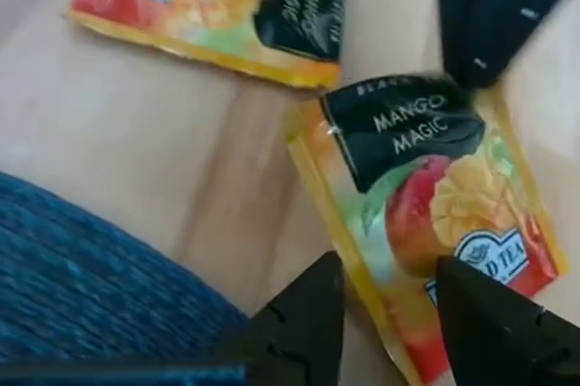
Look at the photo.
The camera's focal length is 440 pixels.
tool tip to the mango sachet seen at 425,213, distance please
Approximately 0.017 meters.
